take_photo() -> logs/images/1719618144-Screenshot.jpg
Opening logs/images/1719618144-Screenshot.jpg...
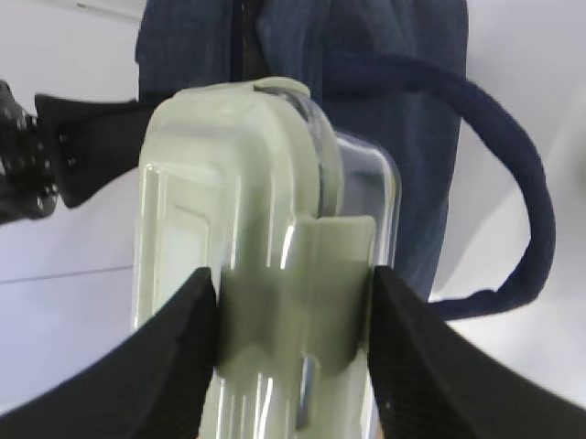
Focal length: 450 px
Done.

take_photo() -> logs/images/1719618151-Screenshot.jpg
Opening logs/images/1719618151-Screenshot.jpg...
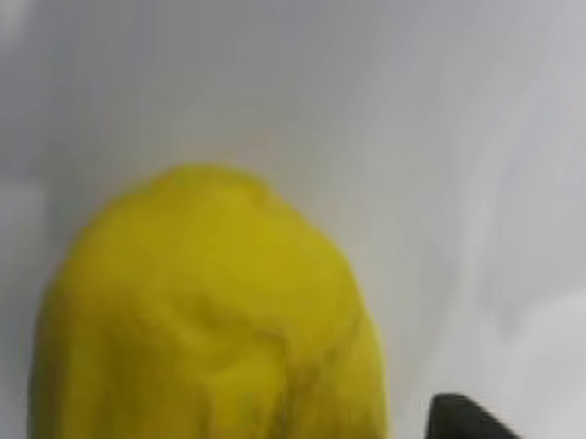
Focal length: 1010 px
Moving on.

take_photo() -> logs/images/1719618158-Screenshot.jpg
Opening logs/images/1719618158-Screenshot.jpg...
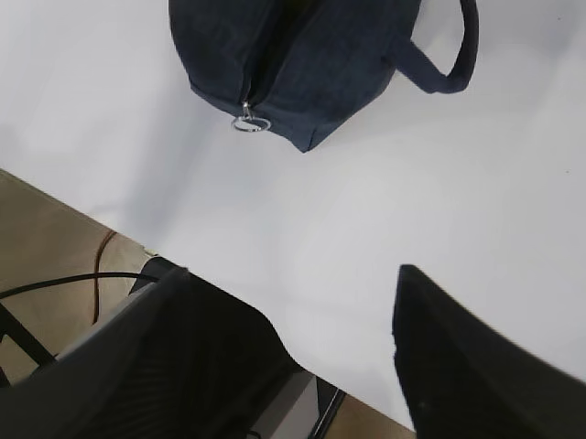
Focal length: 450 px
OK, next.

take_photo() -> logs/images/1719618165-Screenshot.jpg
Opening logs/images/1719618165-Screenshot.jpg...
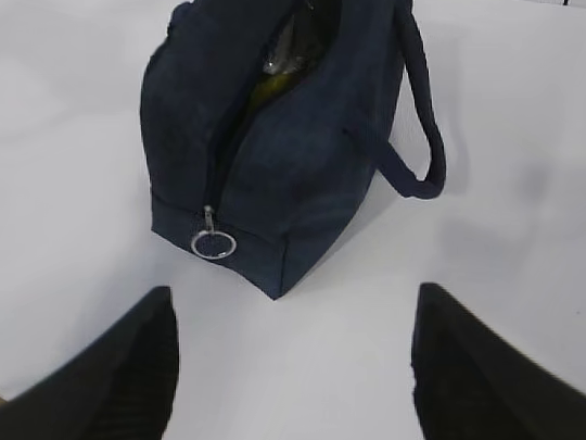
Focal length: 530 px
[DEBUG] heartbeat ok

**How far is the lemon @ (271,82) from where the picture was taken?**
~316 millimeters

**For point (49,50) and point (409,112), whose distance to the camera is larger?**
point (49,50)

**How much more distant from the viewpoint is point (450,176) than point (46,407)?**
~392 millimeters

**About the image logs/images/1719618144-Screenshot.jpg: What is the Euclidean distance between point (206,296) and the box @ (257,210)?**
~23 millimeters

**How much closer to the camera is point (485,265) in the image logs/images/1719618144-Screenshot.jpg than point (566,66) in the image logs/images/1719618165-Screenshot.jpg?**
172 millimeters

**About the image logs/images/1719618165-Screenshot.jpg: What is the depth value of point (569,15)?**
~550 millimeters

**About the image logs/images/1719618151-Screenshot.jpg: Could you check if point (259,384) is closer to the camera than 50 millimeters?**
no

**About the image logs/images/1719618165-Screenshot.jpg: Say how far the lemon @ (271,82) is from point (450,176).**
~218 millimeters

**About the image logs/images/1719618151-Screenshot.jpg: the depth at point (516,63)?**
~148 millimeters

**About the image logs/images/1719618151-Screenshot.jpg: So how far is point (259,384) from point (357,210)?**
~44 millimeters

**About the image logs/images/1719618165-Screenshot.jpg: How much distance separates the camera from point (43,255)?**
~489 millimeters

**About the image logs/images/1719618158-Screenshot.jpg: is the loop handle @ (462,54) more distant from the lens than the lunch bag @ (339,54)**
yes

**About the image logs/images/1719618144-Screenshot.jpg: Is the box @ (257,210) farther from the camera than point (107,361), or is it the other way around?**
the box @ (257,210)

